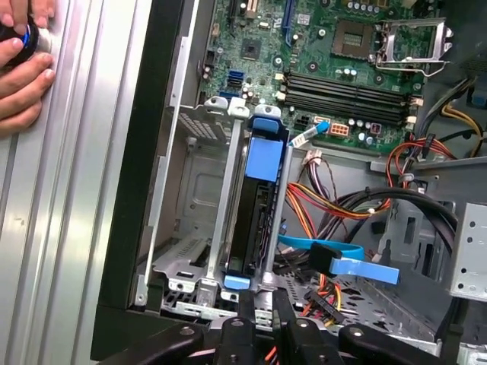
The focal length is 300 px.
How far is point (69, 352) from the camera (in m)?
0.361
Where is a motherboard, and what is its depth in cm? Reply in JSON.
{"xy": [300, 56], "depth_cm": 33.5}
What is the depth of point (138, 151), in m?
0.182
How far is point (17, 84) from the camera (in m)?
0.321
